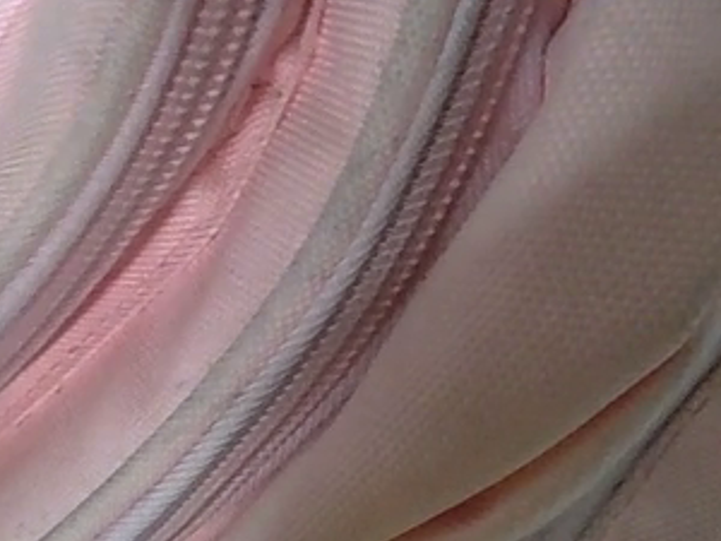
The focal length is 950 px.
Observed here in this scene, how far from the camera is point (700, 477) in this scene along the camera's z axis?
120 millimetres

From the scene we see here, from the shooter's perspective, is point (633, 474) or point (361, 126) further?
point (633, 474)

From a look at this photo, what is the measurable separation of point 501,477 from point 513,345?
0.051ft

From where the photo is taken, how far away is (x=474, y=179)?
0.330 ft

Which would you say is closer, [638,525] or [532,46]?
[532,46]

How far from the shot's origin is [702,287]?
0.314ft

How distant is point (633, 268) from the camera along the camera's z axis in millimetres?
94

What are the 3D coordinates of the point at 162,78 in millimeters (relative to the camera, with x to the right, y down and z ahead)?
(-22, -21, 102)

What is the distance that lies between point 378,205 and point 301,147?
1.2 cm

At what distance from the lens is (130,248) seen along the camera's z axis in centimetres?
11.5

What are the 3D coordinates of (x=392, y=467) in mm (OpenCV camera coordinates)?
(3, 21, 101)

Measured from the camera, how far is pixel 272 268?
10.3cm

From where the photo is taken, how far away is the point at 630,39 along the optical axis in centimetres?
9.0

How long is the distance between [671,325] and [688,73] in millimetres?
24

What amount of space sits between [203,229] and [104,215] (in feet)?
0.039

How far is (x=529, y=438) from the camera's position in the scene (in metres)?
0.100

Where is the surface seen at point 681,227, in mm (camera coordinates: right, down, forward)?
(29, -4, 93)

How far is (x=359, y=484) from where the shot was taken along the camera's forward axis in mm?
102

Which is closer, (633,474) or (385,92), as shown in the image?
(385,92)

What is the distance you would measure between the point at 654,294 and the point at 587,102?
2.0 cm

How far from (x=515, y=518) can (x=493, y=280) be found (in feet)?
0.091
